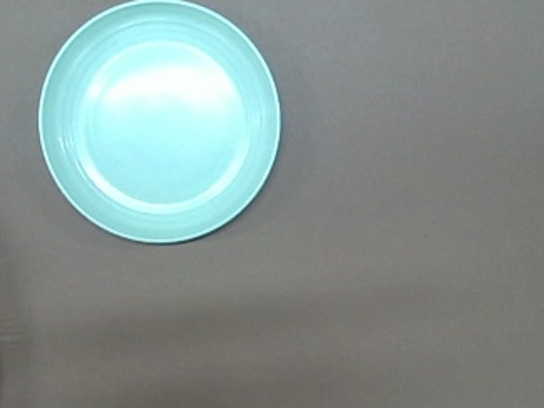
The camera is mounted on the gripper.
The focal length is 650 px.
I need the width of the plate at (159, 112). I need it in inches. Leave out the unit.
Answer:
7.8
